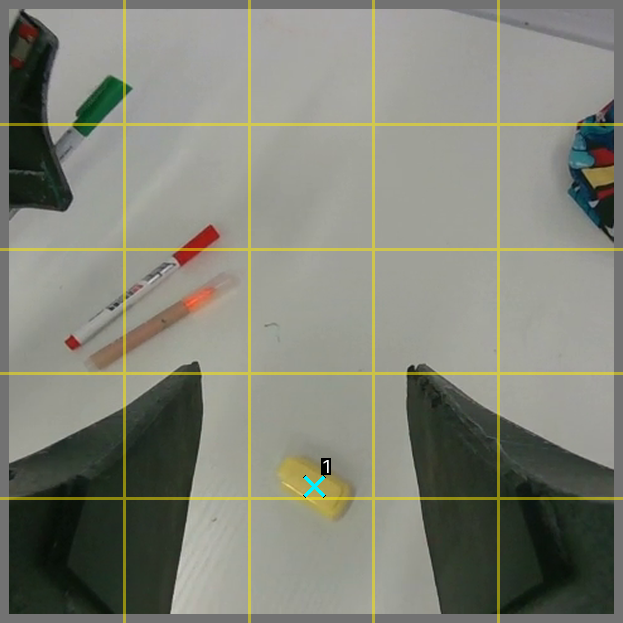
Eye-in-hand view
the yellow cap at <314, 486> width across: 24 mm
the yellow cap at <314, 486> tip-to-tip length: 48 mm
